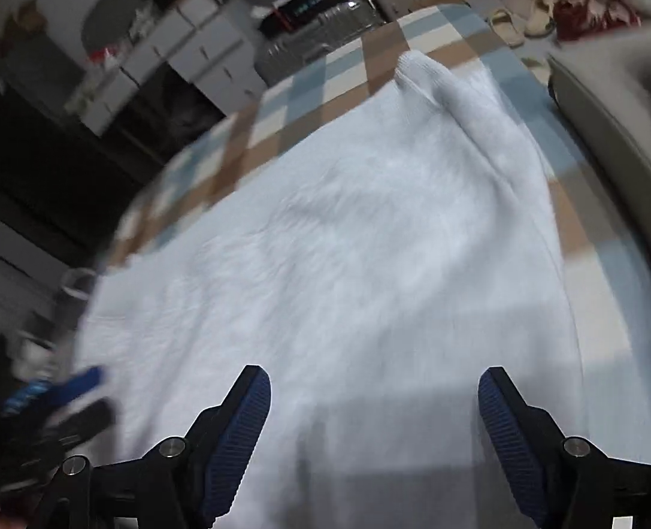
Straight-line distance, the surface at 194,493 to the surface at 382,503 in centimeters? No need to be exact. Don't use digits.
Ten centimetres

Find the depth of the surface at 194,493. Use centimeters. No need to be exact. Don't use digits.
Six centimetres

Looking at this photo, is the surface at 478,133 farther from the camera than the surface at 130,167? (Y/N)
N

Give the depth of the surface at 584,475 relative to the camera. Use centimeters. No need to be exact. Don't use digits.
Five centimetres

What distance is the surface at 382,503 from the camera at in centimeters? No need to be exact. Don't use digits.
Thirteen centimetres

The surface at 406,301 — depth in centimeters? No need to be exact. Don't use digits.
Seventeen centimetres

